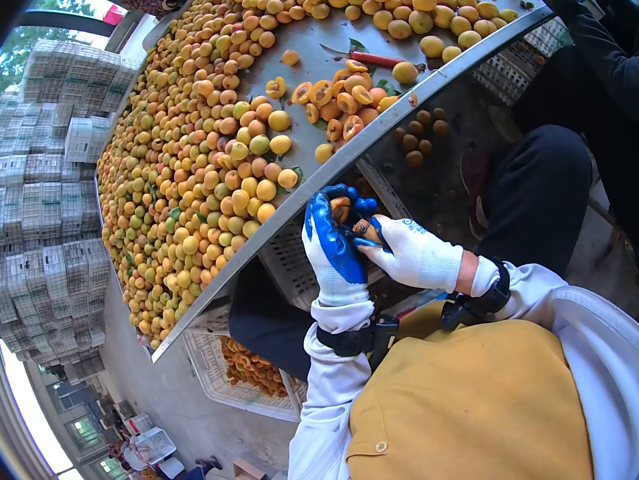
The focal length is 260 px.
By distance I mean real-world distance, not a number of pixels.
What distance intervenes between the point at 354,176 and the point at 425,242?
0.524m

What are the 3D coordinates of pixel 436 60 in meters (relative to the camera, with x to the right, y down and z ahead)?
(0.188, -0.301, 0.313)

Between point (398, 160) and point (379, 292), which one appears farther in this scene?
point (379, 292)

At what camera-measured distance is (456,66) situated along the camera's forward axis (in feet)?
0.880

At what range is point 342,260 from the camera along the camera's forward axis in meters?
0.301

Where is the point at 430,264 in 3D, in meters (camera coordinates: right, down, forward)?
(0.124, 0.028, 0.268)

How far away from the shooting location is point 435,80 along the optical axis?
0.940 feet

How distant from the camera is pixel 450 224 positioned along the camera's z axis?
0.702 meters

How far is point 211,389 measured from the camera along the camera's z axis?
0.938 metres

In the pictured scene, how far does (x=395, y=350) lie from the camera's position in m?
0.307

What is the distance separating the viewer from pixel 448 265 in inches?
10.30

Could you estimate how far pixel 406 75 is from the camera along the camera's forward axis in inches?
12.83

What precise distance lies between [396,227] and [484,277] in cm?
12.1

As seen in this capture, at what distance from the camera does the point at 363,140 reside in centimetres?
34.6

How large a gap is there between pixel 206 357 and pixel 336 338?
0.950m

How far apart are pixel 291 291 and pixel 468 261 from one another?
488 millimetres

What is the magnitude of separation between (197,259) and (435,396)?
0.555 m

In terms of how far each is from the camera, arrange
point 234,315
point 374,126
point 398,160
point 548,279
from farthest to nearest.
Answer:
point 398,160, point 234,315, point 374,126, point 548,279

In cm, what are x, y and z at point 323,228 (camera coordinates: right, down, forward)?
(0.5, -1.3, 30.2)

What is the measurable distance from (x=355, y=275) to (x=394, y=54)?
1.266 feet

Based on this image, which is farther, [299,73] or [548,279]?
[299,73]

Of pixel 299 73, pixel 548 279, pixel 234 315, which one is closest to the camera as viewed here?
pixel 548 279

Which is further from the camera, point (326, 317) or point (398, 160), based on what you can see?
point (398, 160)
